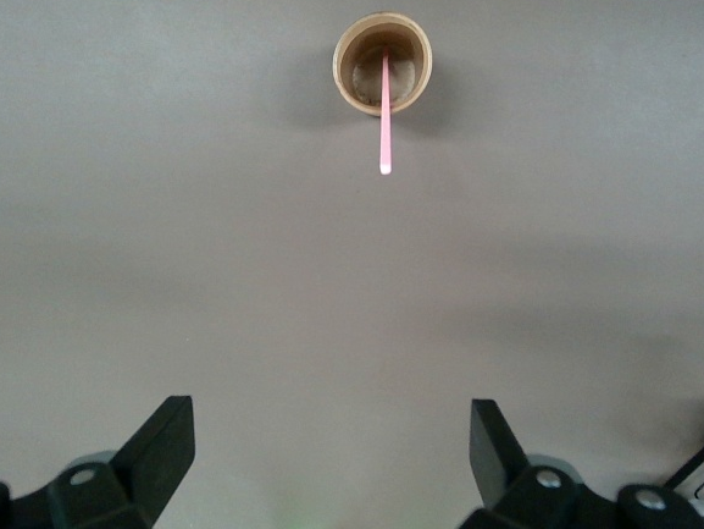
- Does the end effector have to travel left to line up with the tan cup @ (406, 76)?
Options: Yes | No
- No
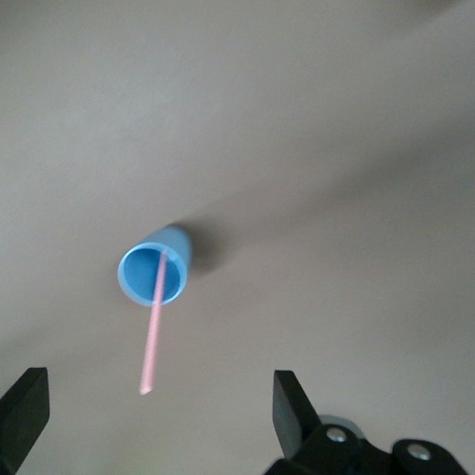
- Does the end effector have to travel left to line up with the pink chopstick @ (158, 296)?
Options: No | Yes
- Yes
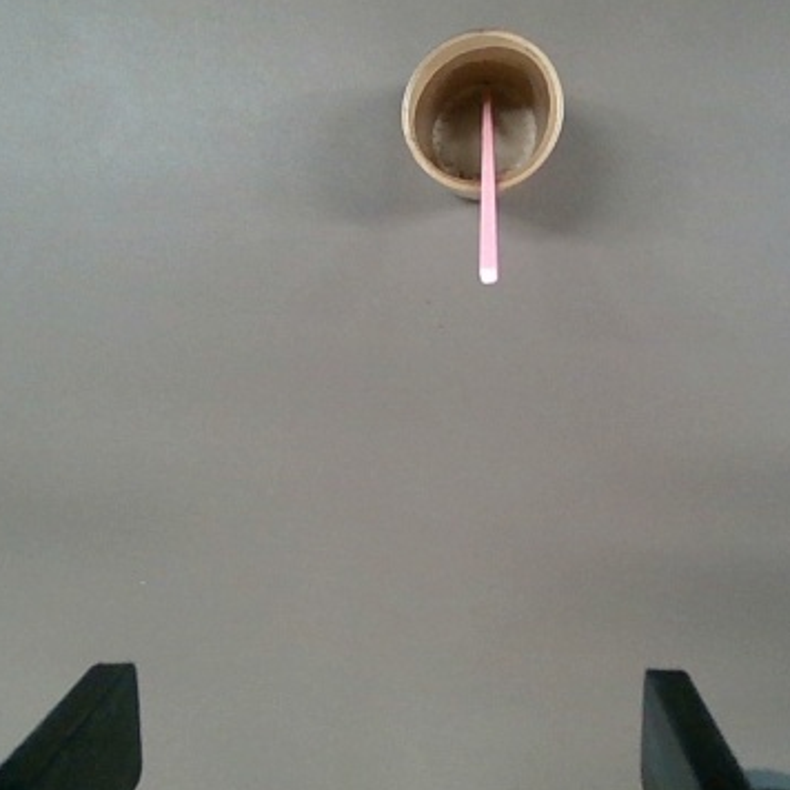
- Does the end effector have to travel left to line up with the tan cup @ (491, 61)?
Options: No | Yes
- No
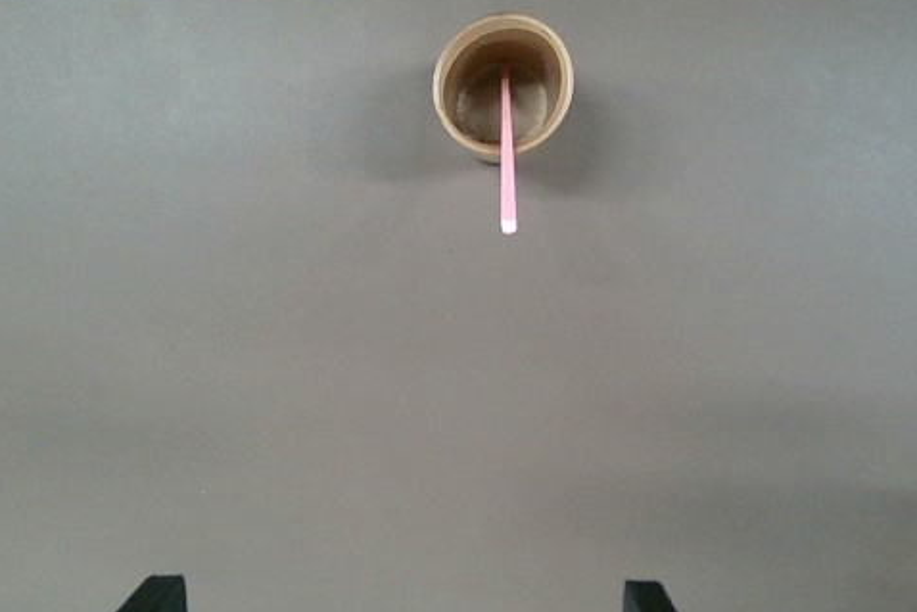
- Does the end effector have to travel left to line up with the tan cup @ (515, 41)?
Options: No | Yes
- No
